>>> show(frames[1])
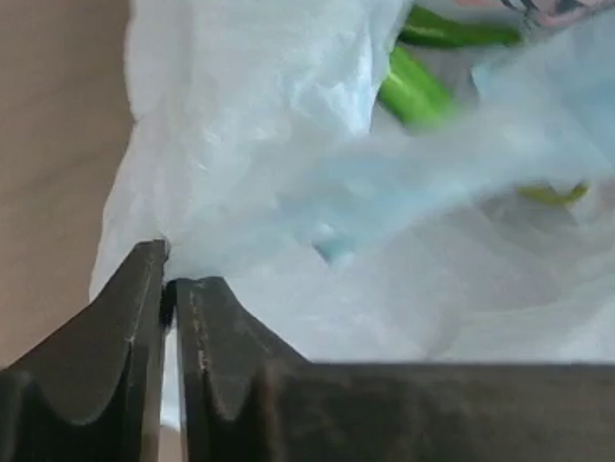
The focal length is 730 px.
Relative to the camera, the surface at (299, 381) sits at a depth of 4cm.
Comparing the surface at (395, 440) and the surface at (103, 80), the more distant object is the surface at (103, 80).
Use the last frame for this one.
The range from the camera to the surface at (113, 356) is 9cm.
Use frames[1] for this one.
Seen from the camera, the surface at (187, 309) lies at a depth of 11cm.
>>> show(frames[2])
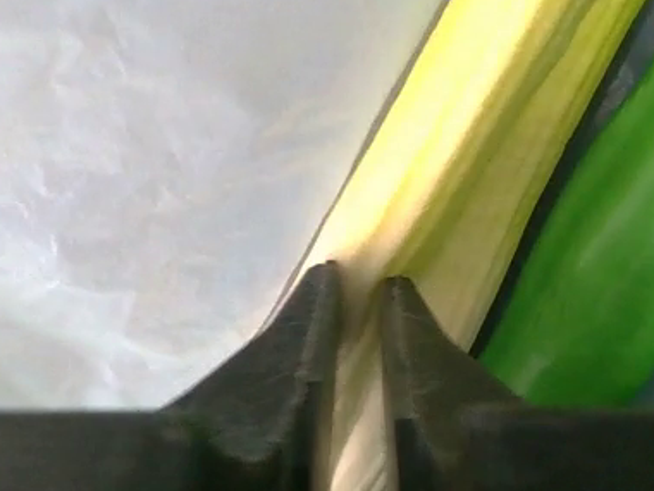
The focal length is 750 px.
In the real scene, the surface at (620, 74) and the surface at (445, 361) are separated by 9cm, point to point.
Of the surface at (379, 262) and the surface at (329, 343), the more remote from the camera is the surface at (379, 262).
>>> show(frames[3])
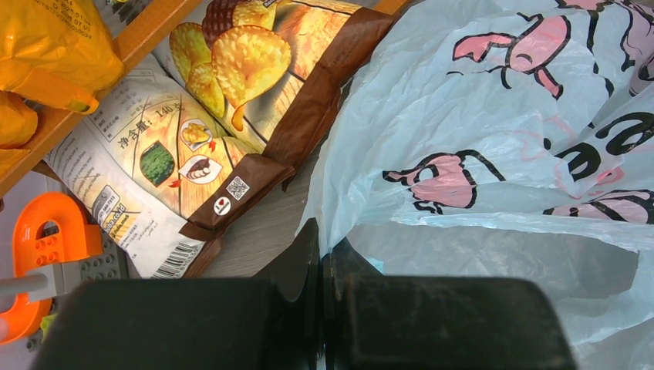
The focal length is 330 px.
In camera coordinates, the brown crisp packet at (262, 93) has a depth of 28cm.
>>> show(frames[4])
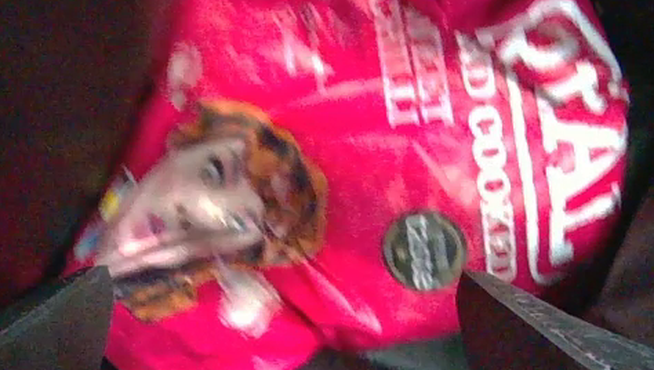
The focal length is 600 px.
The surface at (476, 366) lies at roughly 14cm from the camera.
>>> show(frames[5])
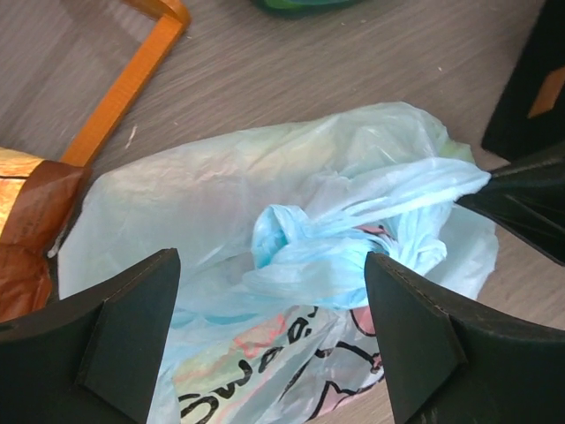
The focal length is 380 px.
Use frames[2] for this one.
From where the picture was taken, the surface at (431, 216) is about 14cm away.
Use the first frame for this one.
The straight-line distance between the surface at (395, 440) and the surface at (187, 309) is 8cm.
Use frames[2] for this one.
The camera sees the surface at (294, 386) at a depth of 9cm.
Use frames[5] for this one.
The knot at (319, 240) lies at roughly 20cm from the camera.
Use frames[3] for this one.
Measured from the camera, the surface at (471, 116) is 16cm away.
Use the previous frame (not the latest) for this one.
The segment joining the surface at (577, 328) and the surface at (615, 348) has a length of 1cm.
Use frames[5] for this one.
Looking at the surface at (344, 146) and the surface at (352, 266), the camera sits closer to the surface at (352, 266).
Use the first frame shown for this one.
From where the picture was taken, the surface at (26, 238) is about 32cm away.
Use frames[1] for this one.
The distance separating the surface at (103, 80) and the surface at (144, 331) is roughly 29cm.
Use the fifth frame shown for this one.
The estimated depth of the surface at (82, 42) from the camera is 35cm.
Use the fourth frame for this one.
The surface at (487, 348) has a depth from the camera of 13cm.
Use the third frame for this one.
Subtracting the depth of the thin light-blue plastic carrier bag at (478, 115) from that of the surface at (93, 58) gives 3cm.
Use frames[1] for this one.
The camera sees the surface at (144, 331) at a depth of 10cm.
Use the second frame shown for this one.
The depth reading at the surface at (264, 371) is 10cm.
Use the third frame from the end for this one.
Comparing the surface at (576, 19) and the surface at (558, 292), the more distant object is the surface at (558, 292).
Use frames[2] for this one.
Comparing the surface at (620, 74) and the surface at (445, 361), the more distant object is the surface at (620, 74).
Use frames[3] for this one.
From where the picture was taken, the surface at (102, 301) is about 3cm away.
